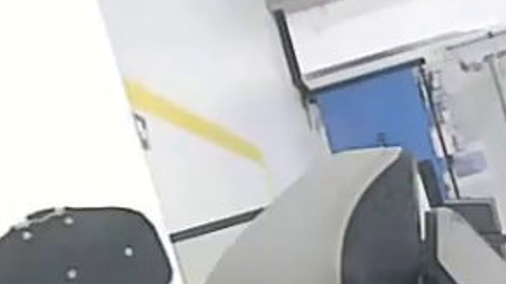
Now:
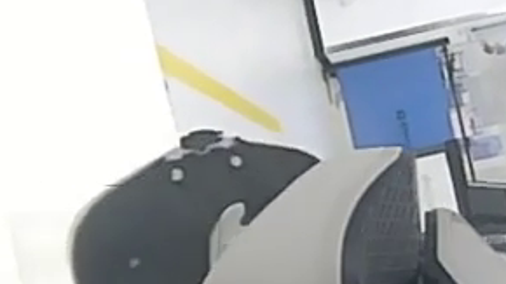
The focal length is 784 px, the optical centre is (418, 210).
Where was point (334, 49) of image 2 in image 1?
[311, 75]
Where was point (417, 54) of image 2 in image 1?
[395, 76]
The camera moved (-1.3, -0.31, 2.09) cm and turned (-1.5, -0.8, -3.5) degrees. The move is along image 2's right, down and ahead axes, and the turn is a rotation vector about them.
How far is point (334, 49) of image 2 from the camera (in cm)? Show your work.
Match in image 1: (311, 75)
Lens distortion: small
With the camera's turn undone = (311, 75) rotated by (1.5, 0.8, 3.5) degrees = (331, 48)
Shift in x = 331 - 334 = -3 px, too small to triangulate
Depth: about 410.9 cm
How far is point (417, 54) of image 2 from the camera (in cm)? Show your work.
Match in image 1: (395, 76)
Lens distortion: small
With the camera's turn undone = (395, 76) rotated by (1.5, 0.8, 3.5) degrees = (415, 54)
Shift in x = 415 - 417 = -2 px, too small to triangulate
Depth: about 419.7 cm
